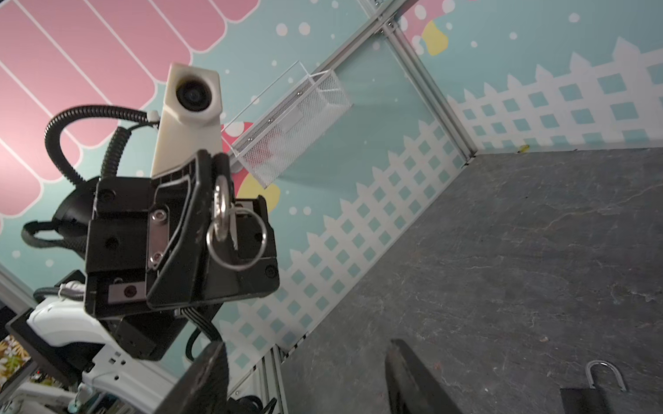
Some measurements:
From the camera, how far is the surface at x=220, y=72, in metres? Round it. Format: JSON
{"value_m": 0.66}
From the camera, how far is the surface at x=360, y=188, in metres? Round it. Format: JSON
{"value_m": 0.80}
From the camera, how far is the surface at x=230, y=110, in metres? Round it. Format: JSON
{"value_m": 0.68}
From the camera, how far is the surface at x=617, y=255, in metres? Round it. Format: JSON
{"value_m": 0.40}
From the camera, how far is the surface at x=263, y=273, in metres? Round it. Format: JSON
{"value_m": 0.17}
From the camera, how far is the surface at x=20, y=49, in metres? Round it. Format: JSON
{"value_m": 0.54}
